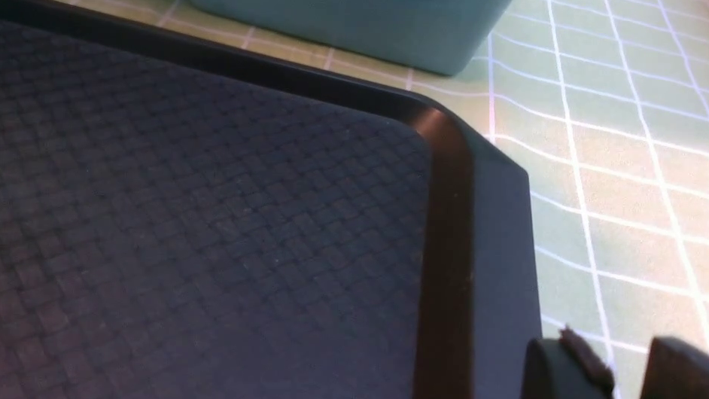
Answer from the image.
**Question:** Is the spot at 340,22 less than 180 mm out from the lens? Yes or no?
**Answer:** no

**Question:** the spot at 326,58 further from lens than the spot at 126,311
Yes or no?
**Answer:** yes

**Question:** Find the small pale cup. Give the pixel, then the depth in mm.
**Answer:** I can't see the small pale cup here.

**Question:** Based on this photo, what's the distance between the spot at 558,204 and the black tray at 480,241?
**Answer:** 97 mm

